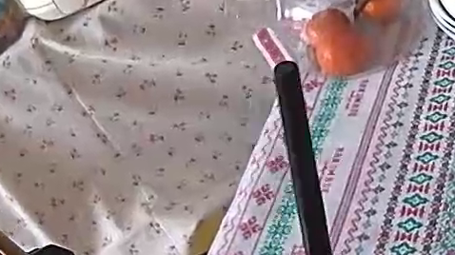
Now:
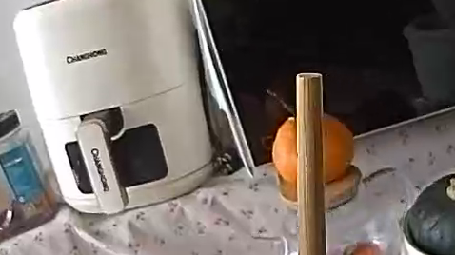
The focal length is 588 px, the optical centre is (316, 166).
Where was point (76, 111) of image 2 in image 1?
out of view
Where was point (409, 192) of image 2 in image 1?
out of view
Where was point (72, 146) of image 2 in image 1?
out of view
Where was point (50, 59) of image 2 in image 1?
out of view
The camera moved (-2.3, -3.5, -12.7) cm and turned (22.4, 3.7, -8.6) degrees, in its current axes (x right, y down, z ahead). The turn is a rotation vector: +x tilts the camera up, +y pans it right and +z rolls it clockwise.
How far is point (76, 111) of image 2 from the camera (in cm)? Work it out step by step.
Same point in image 1: out of view, so can't triangulate
Depth ≈ 67.7 cm
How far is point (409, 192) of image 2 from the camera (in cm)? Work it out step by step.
Same point in image 1: out of view, so can't triangulate
Depth ≈ 63.9 cm
